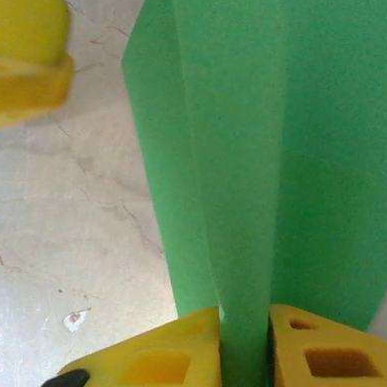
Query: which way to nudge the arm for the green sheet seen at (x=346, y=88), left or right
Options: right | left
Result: right
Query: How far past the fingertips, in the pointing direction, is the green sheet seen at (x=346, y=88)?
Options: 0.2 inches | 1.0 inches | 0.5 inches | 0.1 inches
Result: 1.0 inches
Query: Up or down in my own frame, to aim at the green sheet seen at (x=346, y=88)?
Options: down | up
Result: up
